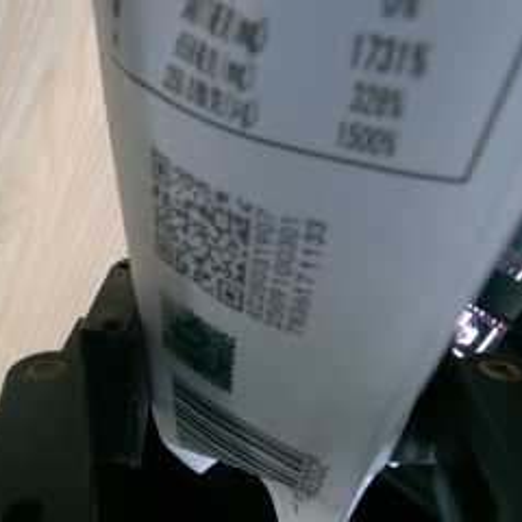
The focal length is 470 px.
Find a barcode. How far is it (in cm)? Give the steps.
Location: (216, 436)
Edges: (176, 410), (319, 493)
Apparent size = sqrt((319 - 176)^2 + (493 - 410)^2) = 165 px
True size: about 3.0 cm
Depth = focal length * true size / apparent size = 470 * 3.0 / 165 = 8.5 cm
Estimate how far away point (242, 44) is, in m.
0.04
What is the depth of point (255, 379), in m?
0.07
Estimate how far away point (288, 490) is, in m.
0.09
